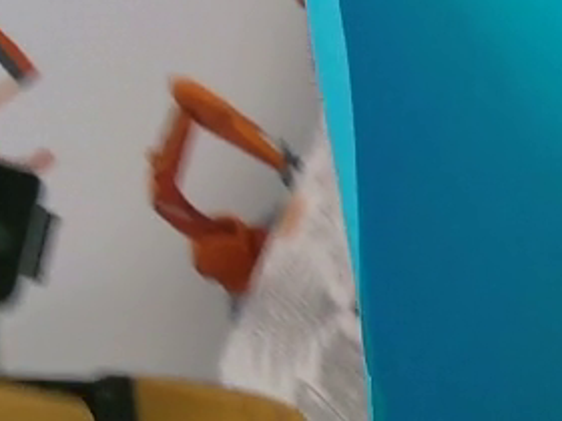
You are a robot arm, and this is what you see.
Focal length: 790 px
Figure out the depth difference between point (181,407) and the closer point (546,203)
Something like 12.4 centimeters.

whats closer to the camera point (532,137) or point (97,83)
Point (532,137) is nearer the lens.

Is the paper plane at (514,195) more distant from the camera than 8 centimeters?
yep

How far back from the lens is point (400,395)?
I'd say 11.4 centimeters.

